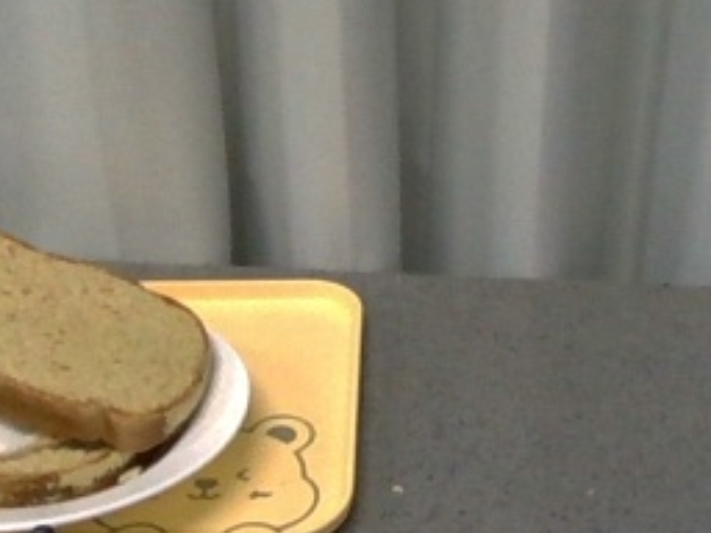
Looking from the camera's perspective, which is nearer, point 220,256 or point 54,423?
point 54,423

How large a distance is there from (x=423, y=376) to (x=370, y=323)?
0.067 m

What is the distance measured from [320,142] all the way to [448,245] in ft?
0.392

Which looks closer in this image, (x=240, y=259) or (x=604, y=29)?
(x=604, y=29)

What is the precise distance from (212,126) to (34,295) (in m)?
0.221

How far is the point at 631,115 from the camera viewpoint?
27.05 inches

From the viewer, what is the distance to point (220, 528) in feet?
1.619

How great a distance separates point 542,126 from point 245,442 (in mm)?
261

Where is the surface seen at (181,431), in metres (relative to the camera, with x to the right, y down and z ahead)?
(-0.078, 0.075, 0.503)

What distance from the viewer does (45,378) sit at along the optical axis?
1.562 feet

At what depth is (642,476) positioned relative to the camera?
52.2 centimetres

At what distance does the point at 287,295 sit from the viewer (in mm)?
677

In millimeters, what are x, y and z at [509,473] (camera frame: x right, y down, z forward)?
(74, 100, 527)

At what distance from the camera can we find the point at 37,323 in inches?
19.64

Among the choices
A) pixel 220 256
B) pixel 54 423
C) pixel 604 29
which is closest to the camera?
pixel 54 423

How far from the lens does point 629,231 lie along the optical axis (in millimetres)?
730

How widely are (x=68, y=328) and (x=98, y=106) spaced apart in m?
0.217

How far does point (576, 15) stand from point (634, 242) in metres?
0.173

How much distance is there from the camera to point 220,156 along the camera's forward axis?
709 mm

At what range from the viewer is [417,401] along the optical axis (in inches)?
22.91

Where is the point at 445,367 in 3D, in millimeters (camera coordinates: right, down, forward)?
(50, 56, 612)

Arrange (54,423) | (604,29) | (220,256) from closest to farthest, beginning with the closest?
1. (54,423)
2. (604,29)
3. (220,256)
